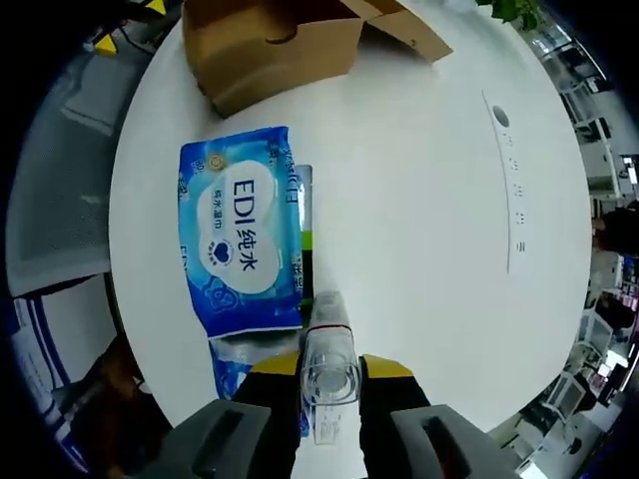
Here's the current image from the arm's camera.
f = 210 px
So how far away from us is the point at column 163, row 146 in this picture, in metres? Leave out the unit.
0.17
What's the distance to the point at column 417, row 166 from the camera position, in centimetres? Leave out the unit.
20
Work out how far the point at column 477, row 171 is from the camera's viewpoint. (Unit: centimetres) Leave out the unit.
20
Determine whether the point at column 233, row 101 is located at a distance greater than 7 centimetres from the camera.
Yes
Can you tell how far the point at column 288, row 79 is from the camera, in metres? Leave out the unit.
0.16
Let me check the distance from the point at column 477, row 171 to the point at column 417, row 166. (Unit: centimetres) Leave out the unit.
9
